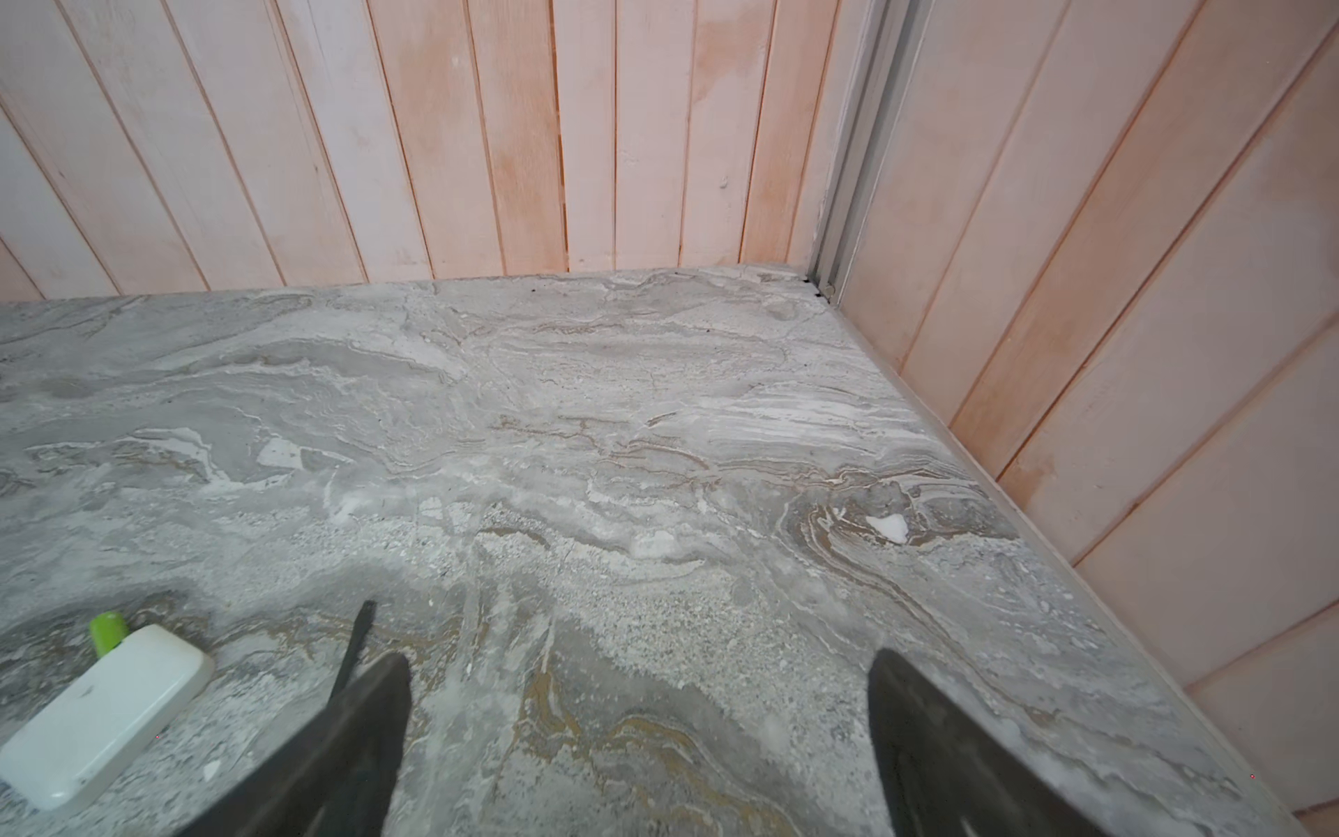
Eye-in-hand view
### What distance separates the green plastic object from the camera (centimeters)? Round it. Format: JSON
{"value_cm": 20}

